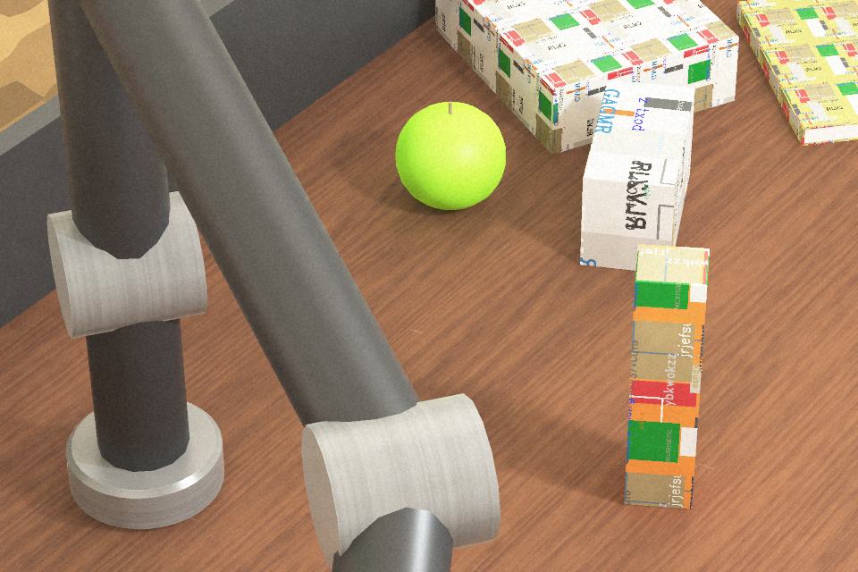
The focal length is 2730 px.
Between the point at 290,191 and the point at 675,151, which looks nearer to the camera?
the point at 290,191

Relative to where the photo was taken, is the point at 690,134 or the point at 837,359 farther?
the point at 690,134

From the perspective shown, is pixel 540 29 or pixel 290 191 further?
pixel 540 29

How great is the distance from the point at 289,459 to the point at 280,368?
41.2 centimetres

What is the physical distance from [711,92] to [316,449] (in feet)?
2.797

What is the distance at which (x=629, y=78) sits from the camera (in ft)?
6.961

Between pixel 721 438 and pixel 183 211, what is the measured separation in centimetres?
41.7

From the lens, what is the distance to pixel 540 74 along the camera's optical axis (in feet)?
6.919

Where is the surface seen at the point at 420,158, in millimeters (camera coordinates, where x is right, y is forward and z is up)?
(-6, 2030, 95)

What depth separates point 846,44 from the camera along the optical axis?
2223mm

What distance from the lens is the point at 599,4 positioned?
2.189 metres

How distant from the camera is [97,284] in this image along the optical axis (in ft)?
5.512

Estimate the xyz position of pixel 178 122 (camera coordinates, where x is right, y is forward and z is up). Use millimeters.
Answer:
(-137, 1490, 89)

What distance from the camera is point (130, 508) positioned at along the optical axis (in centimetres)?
178.1

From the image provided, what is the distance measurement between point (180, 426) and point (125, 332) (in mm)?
99

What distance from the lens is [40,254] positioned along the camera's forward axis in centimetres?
197.2

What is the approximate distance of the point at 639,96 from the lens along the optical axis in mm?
2051
